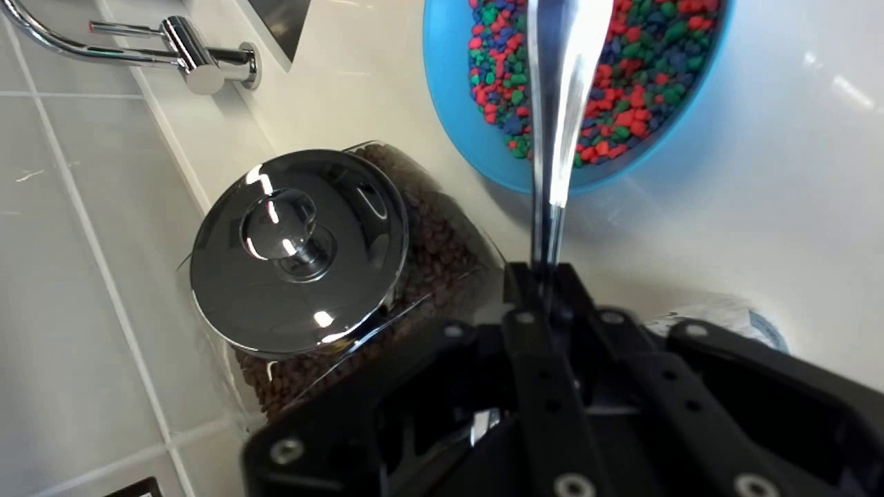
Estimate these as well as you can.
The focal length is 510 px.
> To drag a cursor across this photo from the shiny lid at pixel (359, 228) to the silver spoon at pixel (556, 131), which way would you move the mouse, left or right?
right
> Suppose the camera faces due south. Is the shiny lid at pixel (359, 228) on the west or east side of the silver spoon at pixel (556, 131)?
east
